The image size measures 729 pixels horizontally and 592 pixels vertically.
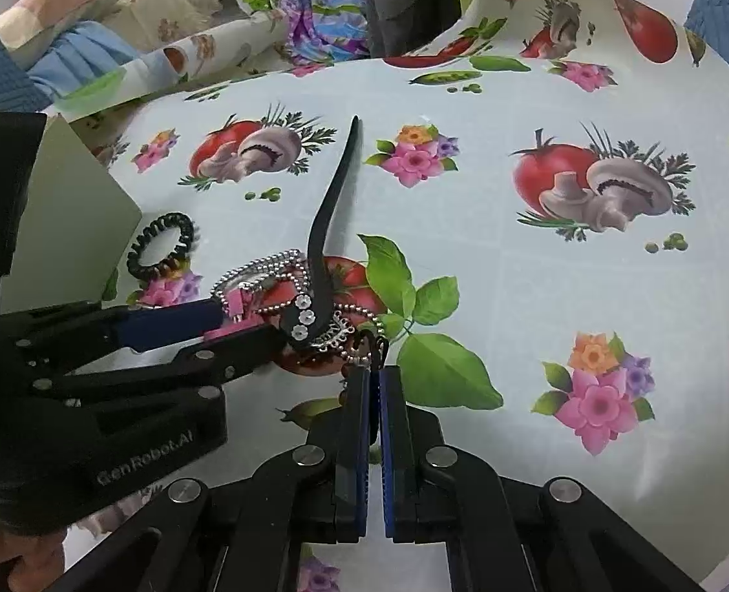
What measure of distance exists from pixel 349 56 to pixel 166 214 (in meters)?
1.022

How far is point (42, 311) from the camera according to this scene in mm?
140

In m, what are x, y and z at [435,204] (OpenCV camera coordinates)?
(0.040, -0.052, 0.219)

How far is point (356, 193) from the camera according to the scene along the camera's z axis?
9.15 inches

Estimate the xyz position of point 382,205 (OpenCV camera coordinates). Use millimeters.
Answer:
(11, -52, 225)

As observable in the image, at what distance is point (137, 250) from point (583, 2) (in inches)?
16.80

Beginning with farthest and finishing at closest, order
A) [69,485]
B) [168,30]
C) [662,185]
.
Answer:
[168,30] → [662,185] → [69,485]

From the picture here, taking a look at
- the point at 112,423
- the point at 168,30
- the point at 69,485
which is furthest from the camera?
the point at 168,30

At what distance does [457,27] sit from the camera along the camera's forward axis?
512 millimetres

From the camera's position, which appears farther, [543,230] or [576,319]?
[543,230]

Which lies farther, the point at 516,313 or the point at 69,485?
the point at 516,313

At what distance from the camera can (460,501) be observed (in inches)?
2.66

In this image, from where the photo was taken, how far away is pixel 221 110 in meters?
0.314

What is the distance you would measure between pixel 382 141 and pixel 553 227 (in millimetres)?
125

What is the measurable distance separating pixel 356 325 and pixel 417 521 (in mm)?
128

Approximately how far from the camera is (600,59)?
0.257 m

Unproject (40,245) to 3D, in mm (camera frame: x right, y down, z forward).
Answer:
(-199, -28, 182)

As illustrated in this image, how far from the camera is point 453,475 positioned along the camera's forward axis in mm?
75

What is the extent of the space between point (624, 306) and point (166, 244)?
27.5cm

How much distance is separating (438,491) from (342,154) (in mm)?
217

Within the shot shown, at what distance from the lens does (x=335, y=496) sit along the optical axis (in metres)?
0.072

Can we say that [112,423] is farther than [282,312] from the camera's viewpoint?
No

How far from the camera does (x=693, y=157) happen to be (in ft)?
0.554
